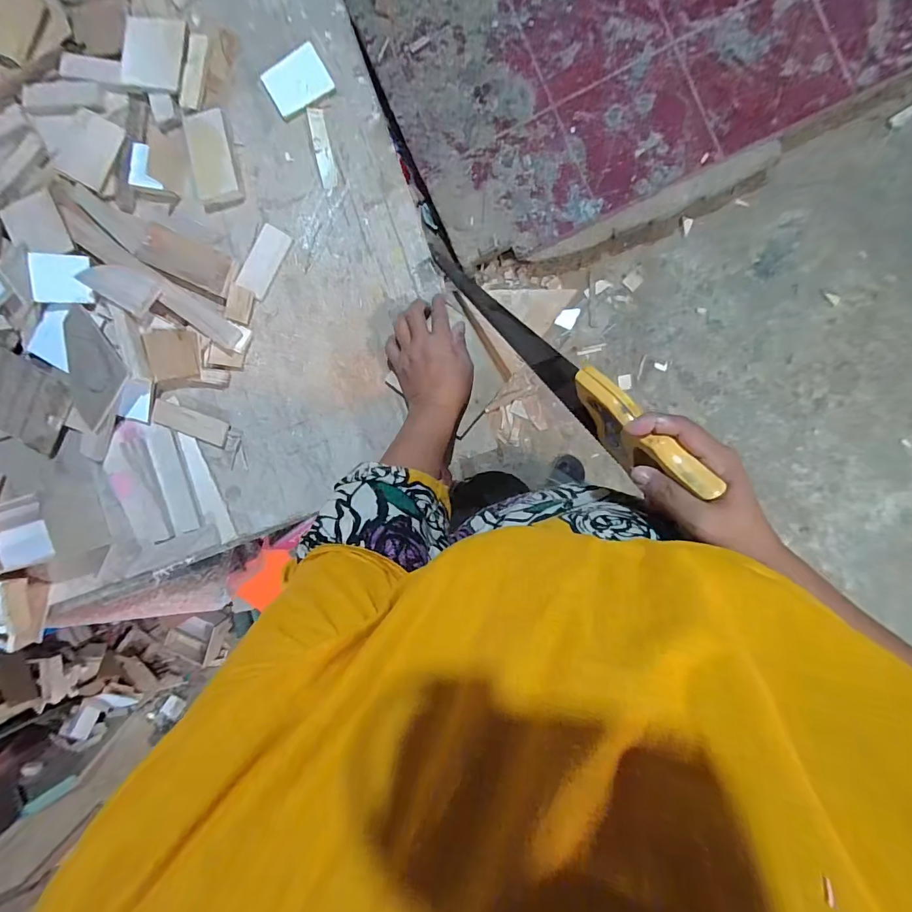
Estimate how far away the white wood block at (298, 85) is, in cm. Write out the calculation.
Endpoints: (270, 97), (324, 64)
Physical size ≈ 7.8 cm
Apparent size = √((324 − 270)² + (97 − 64)²) = 63 px
Focal length ≈ 430 px
Distance from the camera = focal length × physical size / apparent size = 430 × 7.8 / 63 = 53.2 cm
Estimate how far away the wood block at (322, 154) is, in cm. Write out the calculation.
Endpoints: (312, 107), (333, 190)
Physical size ≈ 10.5 cm
Apparent size = √((333 − 312)² + (190 − 107)²) = 86 px
Distance from the camera = focal length × physical size / apparent size = 430 × 10.5 / 86 = 52.5 cm
